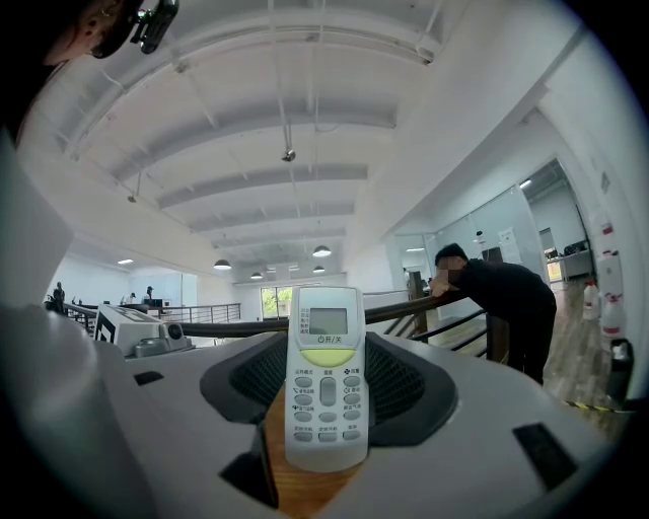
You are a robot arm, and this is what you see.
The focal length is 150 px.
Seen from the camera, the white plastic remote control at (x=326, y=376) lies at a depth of 78 millimetres.
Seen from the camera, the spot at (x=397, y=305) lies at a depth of 842 millimetres.
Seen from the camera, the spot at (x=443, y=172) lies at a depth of 1403 millimetres.
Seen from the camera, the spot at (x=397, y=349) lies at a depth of 66 millimetres.
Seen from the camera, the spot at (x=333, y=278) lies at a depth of 6174 millimetres.
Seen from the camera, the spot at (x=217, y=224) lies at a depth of 3991 millimetres.
